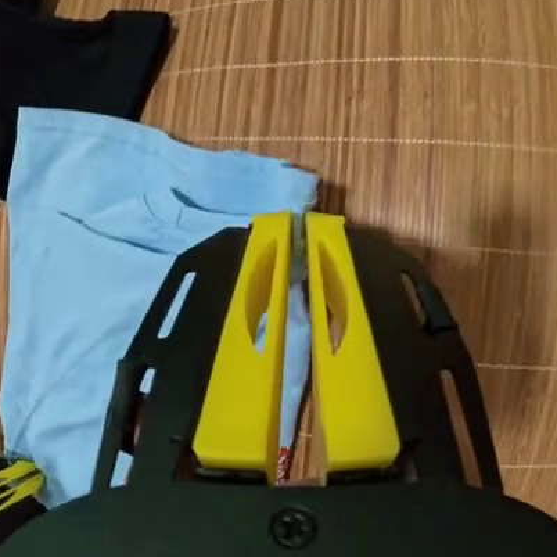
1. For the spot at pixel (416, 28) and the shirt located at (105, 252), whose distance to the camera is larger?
shirt located at (105, 252)
